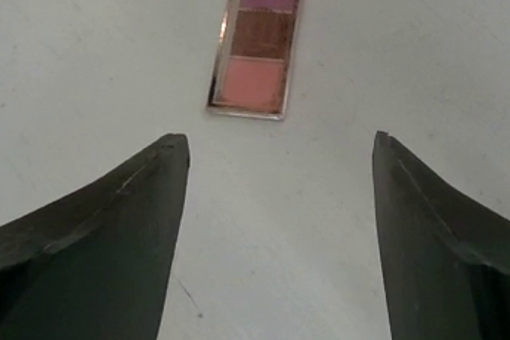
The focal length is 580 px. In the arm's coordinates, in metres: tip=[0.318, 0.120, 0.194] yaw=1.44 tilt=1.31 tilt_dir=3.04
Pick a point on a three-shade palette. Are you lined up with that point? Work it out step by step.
Three-shade palette: pixel (259, 37)
Where the gripper would land if lowered vertically: (324, 251)
Offset right in the picture ≈ -0.038 m
Offset up in the picture ≈ 0.126 m
Picture right, in the arm's axes = (cos(yaw), sin(yaw)) = (cos(1.44), sin(1.44)) = (0.130, 0.991)
Picture up, in the arm's axes = (-sin(yaw), cos(yaw)) = (-0.991, 0.130)
Move = offset right × picture right + offset up × picture up = -0.038 × (0.130, 0.991) + 0.126 × (-0.991, 0.130) = (-0.130, -0.021) m
Target = tip + move = (0.318, 0.120) + (-0.130, -0.021) = (0.188, 0.099) m
Length of the move = √((-0.130)² + (-0.021)²) = 0.132 m
Lined up (within 0.02 m)? 0.132 ≥ 0.02, so no
